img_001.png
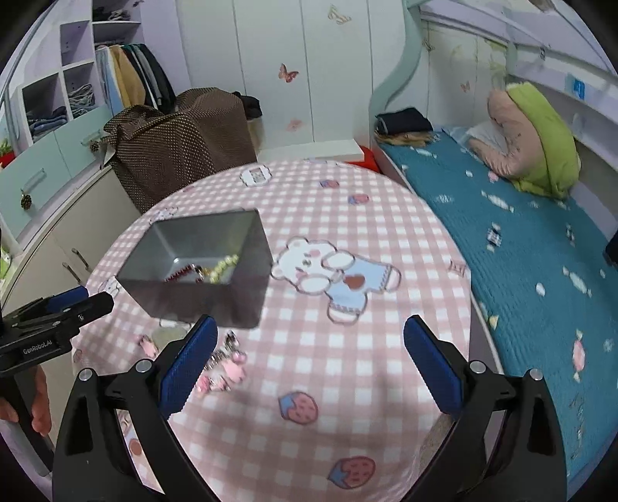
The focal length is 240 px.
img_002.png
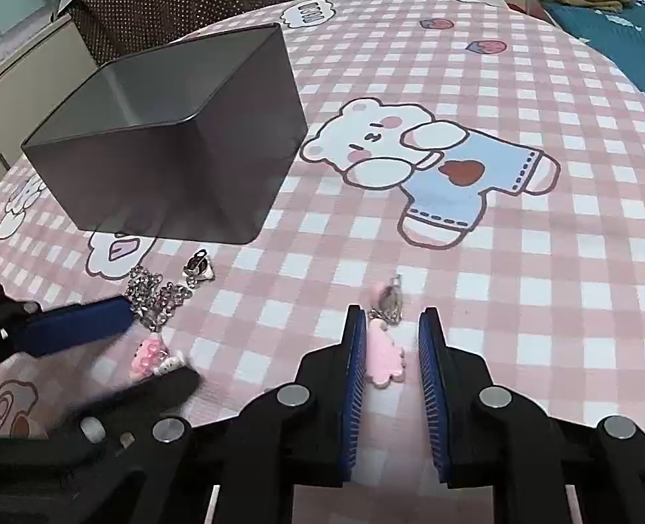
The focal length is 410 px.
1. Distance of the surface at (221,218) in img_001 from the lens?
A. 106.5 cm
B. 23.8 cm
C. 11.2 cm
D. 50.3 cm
B
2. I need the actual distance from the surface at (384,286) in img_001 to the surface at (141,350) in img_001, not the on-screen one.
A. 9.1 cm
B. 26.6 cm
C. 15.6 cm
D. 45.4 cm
B
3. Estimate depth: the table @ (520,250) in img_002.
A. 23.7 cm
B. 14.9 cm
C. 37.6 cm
B
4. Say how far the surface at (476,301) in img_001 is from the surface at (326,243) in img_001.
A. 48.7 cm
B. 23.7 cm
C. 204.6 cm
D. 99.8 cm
A
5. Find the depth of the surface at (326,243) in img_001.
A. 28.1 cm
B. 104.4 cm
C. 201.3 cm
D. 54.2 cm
A
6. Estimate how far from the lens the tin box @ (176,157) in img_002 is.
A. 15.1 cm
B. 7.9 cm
A
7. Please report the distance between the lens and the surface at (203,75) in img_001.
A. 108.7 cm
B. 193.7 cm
A
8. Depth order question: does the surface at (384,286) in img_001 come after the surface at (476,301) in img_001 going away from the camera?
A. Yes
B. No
B
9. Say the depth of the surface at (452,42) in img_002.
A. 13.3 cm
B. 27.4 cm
B
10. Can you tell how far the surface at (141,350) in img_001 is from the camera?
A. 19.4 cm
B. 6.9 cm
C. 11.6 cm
A
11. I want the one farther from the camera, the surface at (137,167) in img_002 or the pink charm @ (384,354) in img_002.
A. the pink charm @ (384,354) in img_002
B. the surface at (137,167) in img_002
B
